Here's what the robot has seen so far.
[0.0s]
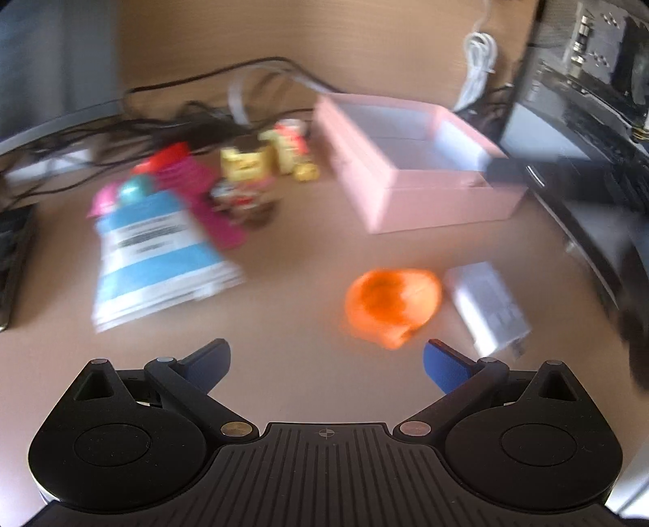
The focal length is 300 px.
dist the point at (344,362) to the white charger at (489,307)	12 cm
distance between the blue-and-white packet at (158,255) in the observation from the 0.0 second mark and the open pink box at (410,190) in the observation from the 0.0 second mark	20 cm
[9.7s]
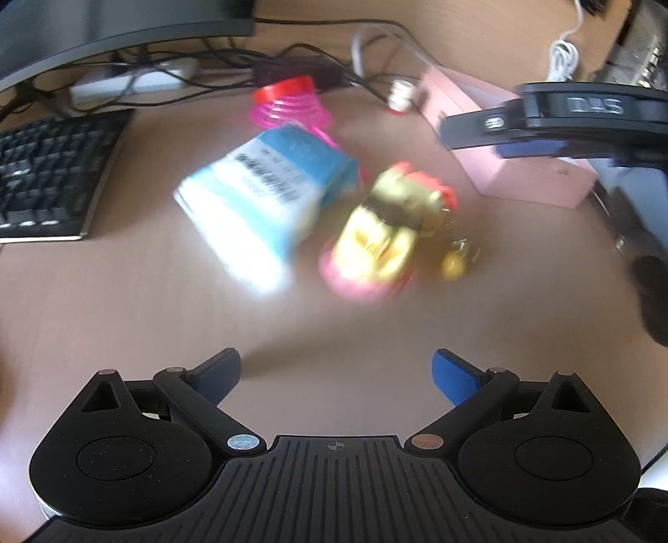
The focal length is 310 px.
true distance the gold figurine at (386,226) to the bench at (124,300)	16 cm
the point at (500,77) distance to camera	39 cm
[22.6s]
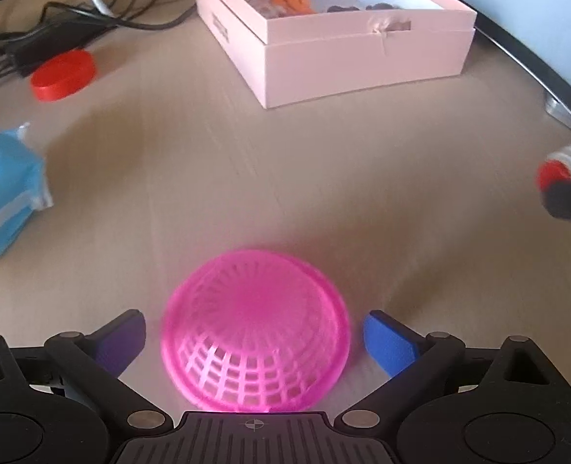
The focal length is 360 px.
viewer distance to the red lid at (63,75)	25 cm
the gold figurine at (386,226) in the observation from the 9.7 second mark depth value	18 cm
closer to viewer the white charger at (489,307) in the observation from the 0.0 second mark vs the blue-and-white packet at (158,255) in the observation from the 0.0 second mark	the blue-and-white packet
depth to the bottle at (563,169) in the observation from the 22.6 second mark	14 cm
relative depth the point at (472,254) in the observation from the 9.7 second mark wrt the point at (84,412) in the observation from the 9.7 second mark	18 cm
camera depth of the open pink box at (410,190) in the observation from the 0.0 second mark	24 cm
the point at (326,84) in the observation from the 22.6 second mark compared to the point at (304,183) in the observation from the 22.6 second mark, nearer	the point at (304,183) in the observation from the 22.6 second mark
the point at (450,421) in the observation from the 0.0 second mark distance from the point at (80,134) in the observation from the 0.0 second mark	50 cm
